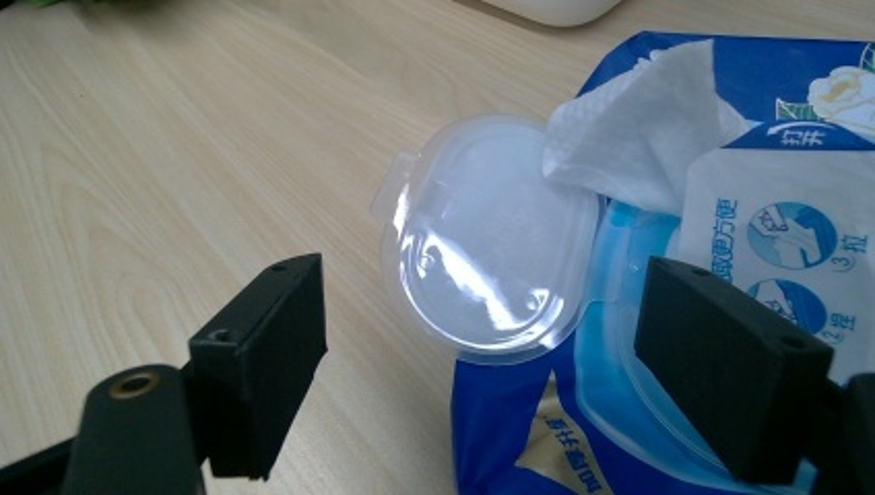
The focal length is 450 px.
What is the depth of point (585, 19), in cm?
24.8
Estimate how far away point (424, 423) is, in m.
0.150
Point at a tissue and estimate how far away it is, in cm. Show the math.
Location: (630, 133)
Endpoints: (574, 185), (724, 102)
Apparent span = sqrt((724 - 574)^2 + (185 - 102)^2) = 171 px
Physical span ≈ 4.8 cm
Depth = focal length * physical span / apparent span = 450 * 4.8 / 171 = 12.6 cm
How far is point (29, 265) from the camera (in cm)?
20.7
